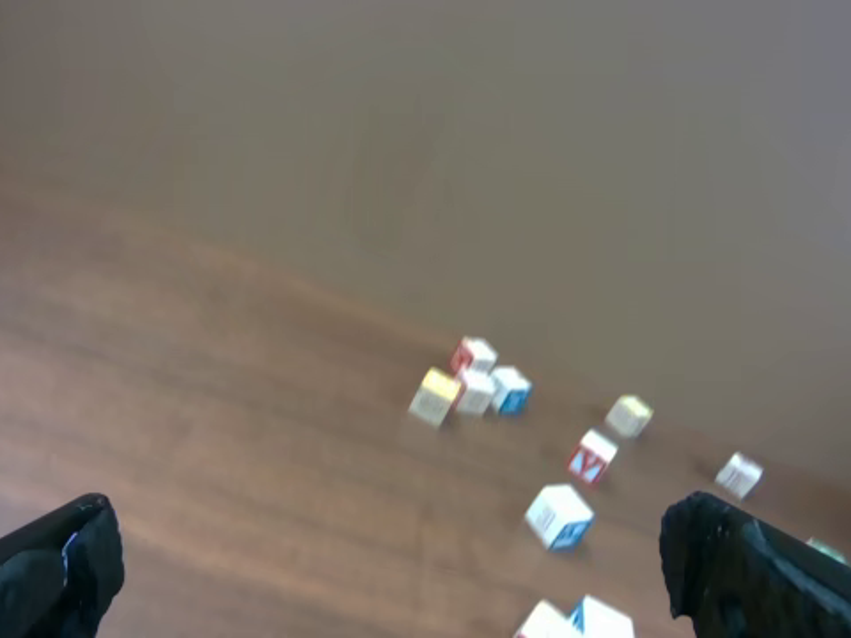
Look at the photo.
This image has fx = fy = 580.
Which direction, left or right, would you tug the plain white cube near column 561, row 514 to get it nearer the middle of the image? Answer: left
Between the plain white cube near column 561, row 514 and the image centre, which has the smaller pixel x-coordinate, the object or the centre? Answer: the centre
